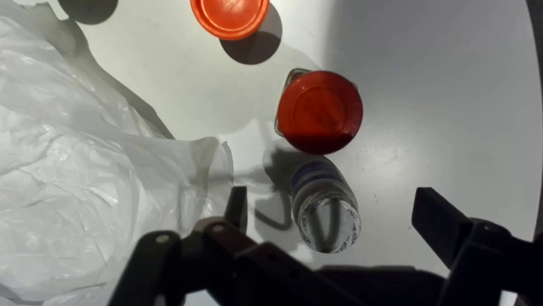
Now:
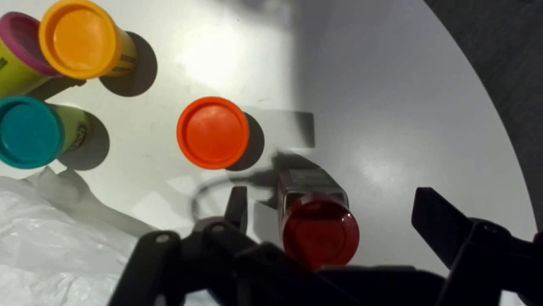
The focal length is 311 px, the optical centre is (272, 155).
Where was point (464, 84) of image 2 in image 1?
[515, 25]
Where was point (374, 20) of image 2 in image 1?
out of view
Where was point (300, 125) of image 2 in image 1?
[325, 28]
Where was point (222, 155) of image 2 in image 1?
[235, 24]
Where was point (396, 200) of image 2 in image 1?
[403, 137]
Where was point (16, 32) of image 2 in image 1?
out of view
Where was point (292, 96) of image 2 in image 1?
out of view
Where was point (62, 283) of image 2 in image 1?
[43, 137]
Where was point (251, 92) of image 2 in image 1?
out of view
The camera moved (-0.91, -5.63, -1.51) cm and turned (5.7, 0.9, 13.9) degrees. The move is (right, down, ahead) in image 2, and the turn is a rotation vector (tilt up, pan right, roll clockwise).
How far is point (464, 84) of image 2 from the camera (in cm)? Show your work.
Same point in image 1: (515, 25)
Lens distortion: small
Without the rotation = (515, 25) rotated by (-5.7, -0.9, -13.9) degrees = (465, 11)
Disparity in y = 11 - 84 = -73 px
Pixels from centre = 11 - 155 = -144 px
Depth = (focal length * move down - pixels from centre * move ahead) / disparity = (311 * (-5.63) - (-144) * (-1.51)) / (-73) = (-1750.93 - 217.44) / (-73) = -1968.37 / (-73) = 27.0 cm
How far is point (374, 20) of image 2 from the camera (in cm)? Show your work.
Same point in image 1: out of view, so can't triangulate
Depth by eye ≈ 25.9 cm
